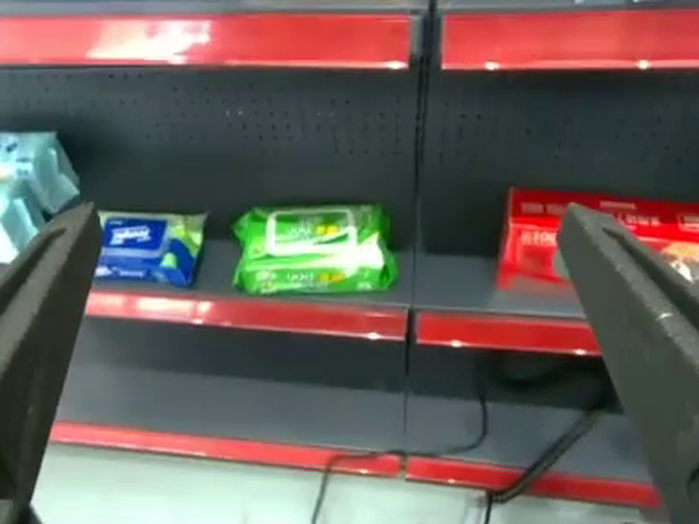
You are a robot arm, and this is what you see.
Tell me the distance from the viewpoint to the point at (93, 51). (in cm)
The depth is 46.7 centimeters.
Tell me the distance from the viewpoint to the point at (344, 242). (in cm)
The depth is 71.6 centimeters.
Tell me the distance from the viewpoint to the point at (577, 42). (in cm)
The depth is 44.1 centimeters.
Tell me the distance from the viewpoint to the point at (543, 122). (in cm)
The depth is 81.7 centimeters.
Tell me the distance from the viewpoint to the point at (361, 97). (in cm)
The depth is 79.5 centimeters.
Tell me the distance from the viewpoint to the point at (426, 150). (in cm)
The depth is 84.3 centimeters.
